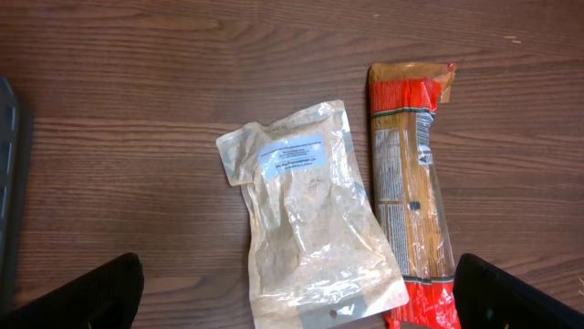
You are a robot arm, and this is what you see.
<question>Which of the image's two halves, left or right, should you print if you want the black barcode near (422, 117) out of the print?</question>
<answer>left</answer>
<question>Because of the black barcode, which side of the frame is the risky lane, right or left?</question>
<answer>right</answer>
